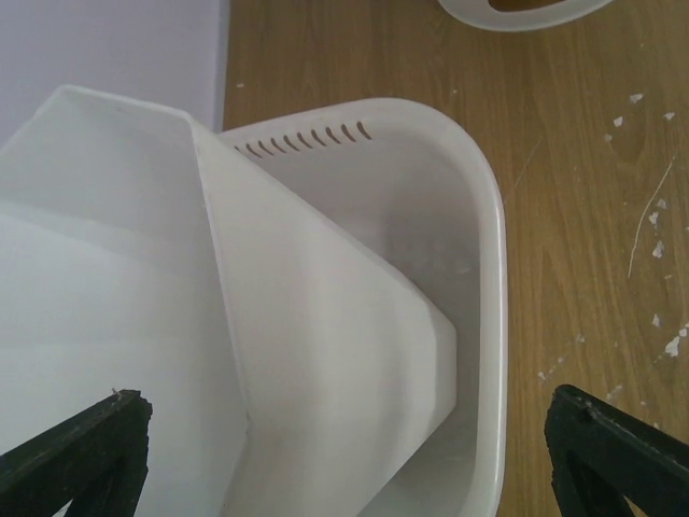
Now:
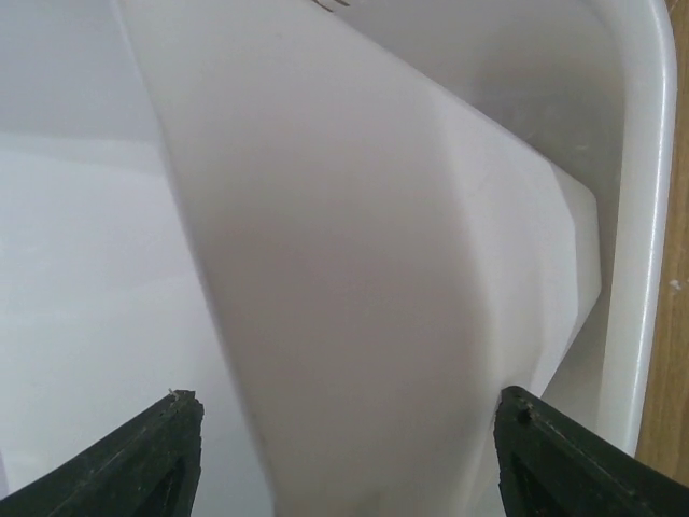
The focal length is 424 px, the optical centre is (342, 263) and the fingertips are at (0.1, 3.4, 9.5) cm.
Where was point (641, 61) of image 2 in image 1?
[484, 203]
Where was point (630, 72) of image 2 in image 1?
[479, 214]
